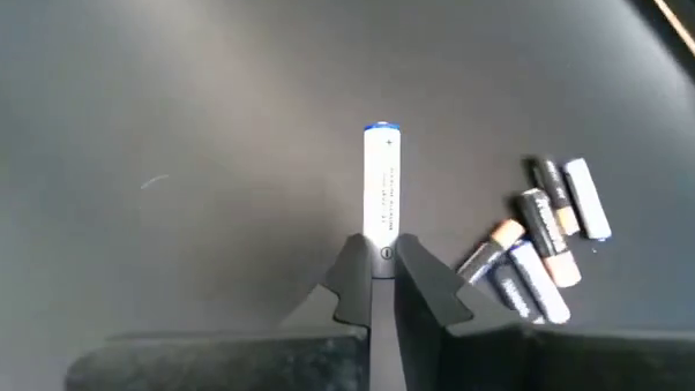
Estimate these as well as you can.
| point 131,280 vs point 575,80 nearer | point 131,280 |
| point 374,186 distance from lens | 11cm |
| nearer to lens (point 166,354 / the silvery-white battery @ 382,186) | point 166,354 |
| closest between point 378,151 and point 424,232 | point 378,151 |
